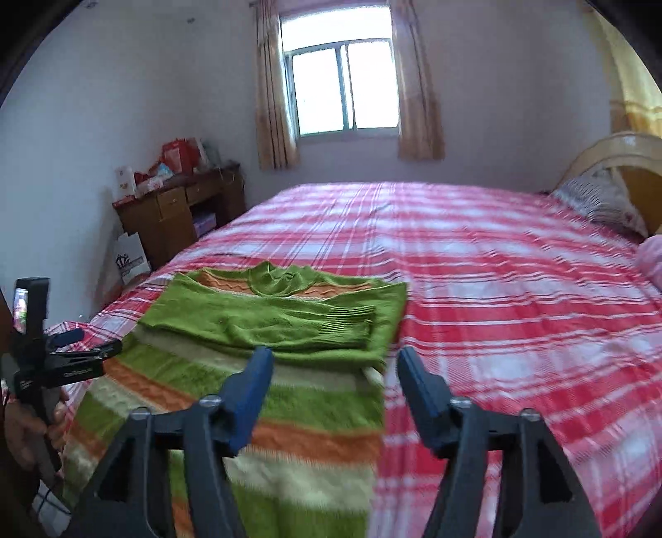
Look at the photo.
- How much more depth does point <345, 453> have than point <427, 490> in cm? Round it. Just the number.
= 4
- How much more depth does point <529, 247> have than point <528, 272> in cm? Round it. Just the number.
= 9
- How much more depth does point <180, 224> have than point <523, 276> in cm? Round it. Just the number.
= 121
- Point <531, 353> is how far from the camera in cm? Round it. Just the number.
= 24
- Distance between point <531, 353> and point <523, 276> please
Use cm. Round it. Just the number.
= 20
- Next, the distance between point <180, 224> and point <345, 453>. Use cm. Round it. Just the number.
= 190
